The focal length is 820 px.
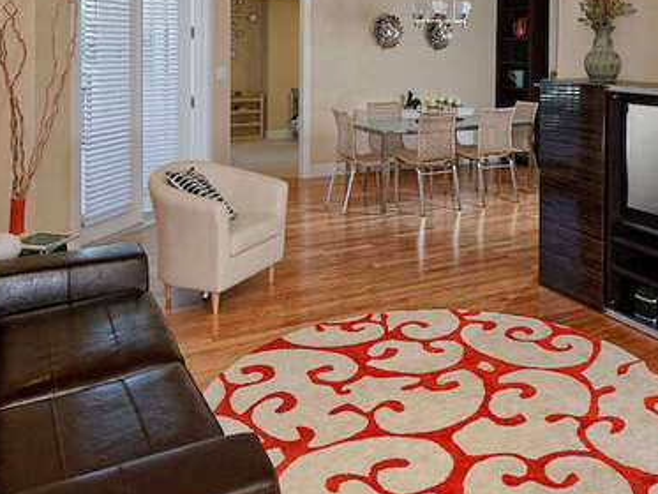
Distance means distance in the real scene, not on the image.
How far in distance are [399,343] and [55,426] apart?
215 cm

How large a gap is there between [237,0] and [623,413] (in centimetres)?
1107

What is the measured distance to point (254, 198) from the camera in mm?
5227

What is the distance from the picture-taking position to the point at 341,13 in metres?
9.23

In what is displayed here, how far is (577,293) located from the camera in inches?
184

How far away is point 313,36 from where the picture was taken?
9.11m

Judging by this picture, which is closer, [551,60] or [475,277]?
[475,277]

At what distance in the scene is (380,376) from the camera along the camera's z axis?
12.1ft

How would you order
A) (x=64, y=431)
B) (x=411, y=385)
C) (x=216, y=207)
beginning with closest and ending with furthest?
(x=64, y=431) → (x=411, y=385) → (x=216, y=207)

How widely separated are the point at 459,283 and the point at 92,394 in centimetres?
315

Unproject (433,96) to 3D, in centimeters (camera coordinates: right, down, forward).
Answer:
(128, -185, 1000)

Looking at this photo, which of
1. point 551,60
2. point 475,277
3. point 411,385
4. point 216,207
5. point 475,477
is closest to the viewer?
point 475,477

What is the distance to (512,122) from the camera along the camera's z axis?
818cm

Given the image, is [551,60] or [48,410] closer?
[48,410]

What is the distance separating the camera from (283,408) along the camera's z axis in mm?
3386

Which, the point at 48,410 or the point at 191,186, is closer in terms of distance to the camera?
the point at 48,410

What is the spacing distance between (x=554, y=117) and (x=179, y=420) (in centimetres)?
315

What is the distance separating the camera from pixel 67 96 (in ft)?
19.1

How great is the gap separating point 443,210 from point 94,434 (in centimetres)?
566

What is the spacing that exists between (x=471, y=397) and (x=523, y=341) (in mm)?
775

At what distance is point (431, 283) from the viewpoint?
5201 mm

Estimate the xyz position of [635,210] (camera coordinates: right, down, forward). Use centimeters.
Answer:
(161, -19, 418)

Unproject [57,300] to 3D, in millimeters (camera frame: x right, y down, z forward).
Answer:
(-1005, 199, 3196)
